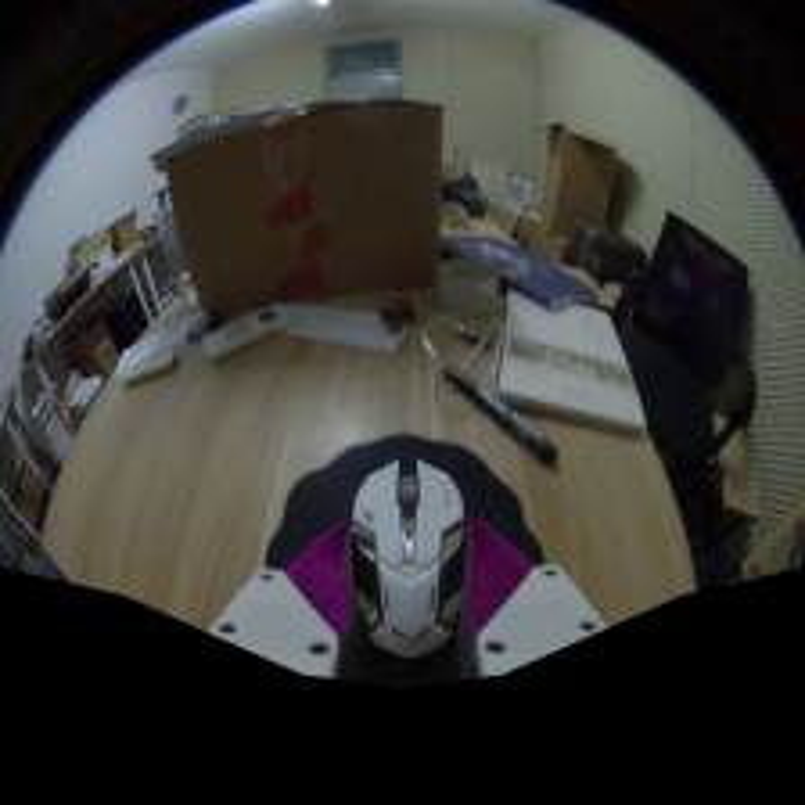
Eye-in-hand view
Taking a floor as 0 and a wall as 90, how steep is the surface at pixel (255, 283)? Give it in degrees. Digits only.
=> 87
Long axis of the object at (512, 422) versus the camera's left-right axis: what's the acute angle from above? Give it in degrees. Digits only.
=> 53
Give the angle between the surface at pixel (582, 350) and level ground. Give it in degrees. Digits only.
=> 1
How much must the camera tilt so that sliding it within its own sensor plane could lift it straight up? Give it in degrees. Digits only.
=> 46
